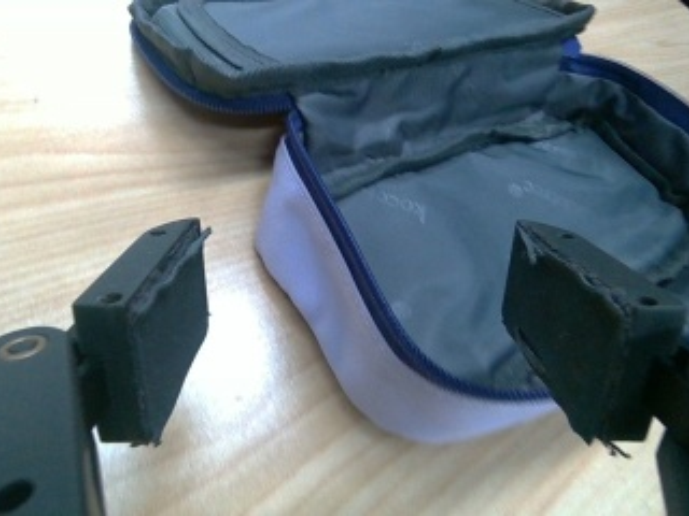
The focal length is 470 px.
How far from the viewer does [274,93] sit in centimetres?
16.2

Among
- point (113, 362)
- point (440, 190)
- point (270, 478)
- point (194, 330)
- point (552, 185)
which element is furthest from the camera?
point (552, 185)

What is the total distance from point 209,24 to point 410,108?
8.7 cm

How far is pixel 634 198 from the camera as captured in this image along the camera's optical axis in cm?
23.3

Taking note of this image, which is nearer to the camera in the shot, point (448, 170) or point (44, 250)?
point (44, 250)

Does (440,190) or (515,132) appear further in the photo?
(515,132)

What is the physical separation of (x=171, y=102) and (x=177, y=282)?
0.137 metres

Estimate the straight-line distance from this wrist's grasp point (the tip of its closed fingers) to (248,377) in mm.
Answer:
59

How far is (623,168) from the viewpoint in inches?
9.67

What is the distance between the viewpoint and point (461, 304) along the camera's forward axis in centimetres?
16.4

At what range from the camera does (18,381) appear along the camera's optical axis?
55 millimetres

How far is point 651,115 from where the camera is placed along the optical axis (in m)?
0.238

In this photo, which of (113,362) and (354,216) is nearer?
(113,362)

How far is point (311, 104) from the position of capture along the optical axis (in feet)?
0.547

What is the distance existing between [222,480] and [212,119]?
0.135 m

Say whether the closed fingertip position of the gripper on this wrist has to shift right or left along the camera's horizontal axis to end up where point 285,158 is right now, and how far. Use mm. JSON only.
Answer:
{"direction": "left", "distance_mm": 20}

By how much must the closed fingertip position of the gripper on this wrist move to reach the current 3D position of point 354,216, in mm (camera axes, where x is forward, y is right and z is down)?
(64, 3, -11)

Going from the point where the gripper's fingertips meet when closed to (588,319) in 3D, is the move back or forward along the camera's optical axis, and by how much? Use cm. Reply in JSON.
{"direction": "back", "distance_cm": 3.9}

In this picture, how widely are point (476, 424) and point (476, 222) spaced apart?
9.2cm

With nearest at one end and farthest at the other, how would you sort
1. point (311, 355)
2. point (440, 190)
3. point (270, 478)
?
point (270, 478)
point (311, 355)
point (440, 190)

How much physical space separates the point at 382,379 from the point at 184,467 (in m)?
0.057

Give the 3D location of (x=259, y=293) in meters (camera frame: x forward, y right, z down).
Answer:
(0.154, -0.028, 0.012)

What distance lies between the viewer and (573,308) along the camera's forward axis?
7.3 centimetres

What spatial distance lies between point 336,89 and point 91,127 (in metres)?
0.092

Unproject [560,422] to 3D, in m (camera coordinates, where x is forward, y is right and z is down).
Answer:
(0.166, 0.076, 0.058)

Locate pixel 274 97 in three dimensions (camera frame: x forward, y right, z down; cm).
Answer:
(16.2, -2.5, -5.6)

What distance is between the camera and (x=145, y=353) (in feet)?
0.215
